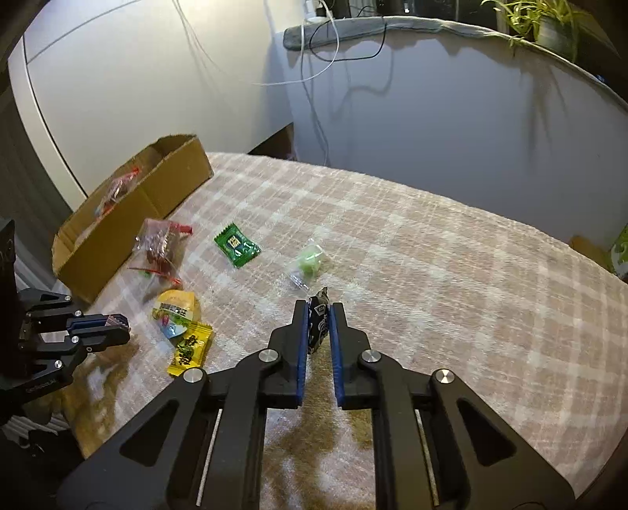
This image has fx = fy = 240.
### Distance of the dark wrapped candy located at column 318, row 322 from the lens? In inches, please.
5.0 inches

### what's the gap in depth from pixel column 297, row 193 to pixel column 153, row 108
In inches, please.
4.4 inches

### How much farther than pixel column 172, row 108 is pixel column 257, row 84 from the camera? In inches, please.
6.3 inches

### Give me the direct distance from pixel column 356, row 267 to the dark wrapped candy located at column 318, row 322. In inches, please.
2.4 inches

### What depth does the camera see pixel column 356, row 267 at? In inches, please.
6.9 inches

### Please tell me the depth of pixel column 183, row 427 as seen from the camera. In inches, please.
1.7 inches

### How far from the camera would you say pixel column 247, row 121 is? In inches, please.
23.1 inches

### How far would I have to move to get from pixel column 153, row 108 to pixel column 183, row 427 in a straight line? In inches, please.
21.5 inches

